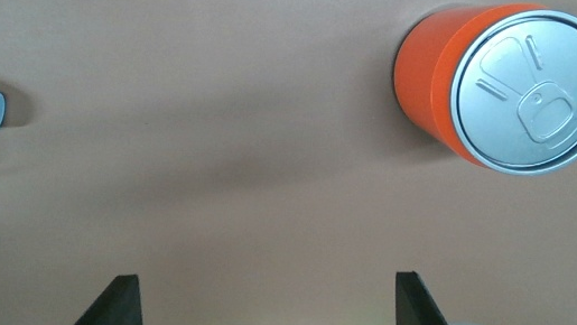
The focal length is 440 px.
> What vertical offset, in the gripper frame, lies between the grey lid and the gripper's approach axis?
up 67 mm
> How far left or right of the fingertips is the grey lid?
right 247 mm
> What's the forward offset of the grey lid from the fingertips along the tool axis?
267 mm
